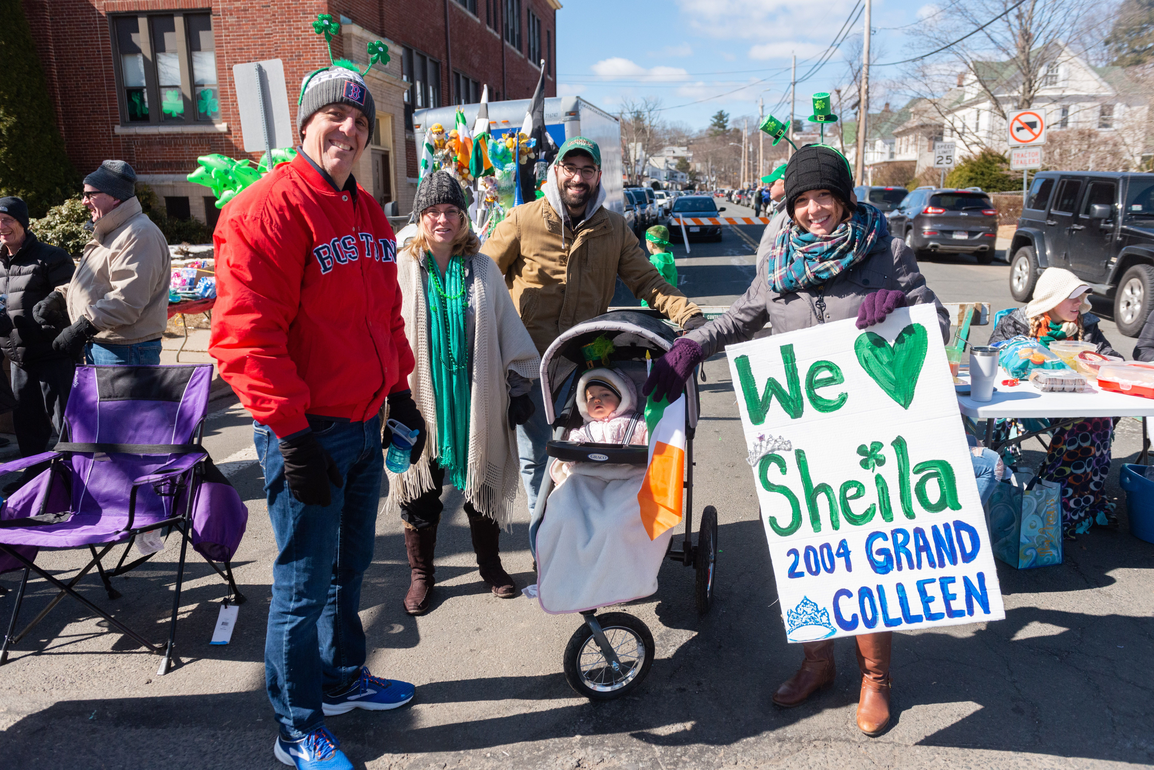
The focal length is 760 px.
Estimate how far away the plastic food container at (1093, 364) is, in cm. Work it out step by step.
Opposite edges: (1075, 359), (1121, 359)
True size ~ 25.0 cm
Apparent size = 1121 - 1075 = 46 px
Depth = focal length * true size / apparent size = 760 * 25.0 / 46 = 413.0 cm
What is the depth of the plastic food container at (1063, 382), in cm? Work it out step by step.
Opposite edges: (1029, 380), (1087, 381)
True size ~ 29.9 cm
Apparent size = sqrt((1087 - 1029)**2 + (381 - 380)**2) = 58 px
Depth = focal length * true size / apparent size = 760 * 29.9 / 58 = 391.8 cm
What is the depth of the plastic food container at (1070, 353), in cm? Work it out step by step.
Opposite edges: (1049, 348), (1096, 348)
True size ~ 26.3 cm
Apparent size = 1096 - 1049 = 47 px
Depth = focal length * true size / apparent size = 760 * 26.3 / 47 = 425.3 cm
